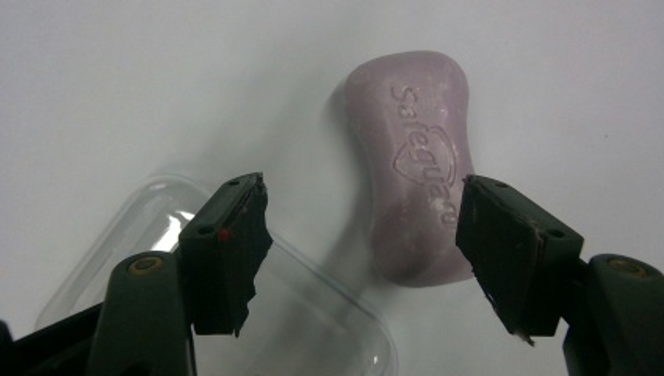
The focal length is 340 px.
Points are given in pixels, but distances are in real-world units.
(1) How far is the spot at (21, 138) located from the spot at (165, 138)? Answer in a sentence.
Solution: The spot at (21, 138) and the spot at (165, 138) are 0.073 meters apart.
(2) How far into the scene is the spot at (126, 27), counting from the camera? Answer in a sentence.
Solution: The camera sees the spot at (126, 27) at a depth of 0.170 meters.
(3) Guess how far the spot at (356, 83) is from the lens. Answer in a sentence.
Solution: In camera coordinates, the spot at (356, 83) has a depth of 0.136 meters.
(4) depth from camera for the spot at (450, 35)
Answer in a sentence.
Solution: Looking through the camera, the spot at (450, 35) is about 0.163 meters away.
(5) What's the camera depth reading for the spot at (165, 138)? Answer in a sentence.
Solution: Looking through the camera, the spot at (165, 138) is about 0.163 meters away.
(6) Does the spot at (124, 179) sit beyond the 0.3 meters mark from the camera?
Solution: no
